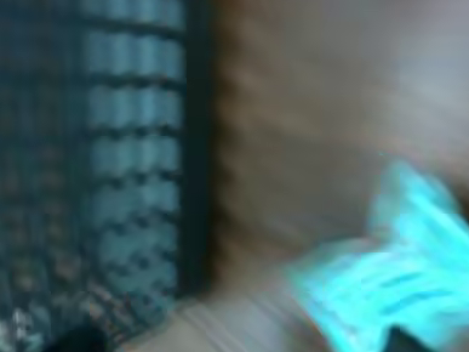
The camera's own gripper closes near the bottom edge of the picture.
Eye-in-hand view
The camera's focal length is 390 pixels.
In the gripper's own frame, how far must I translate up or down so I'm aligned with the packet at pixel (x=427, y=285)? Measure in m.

Down by 0.048 m

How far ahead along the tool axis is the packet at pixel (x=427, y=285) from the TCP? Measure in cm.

8.6 cm

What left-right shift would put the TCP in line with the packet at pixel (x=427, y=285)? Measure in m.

Right by 0.091 m

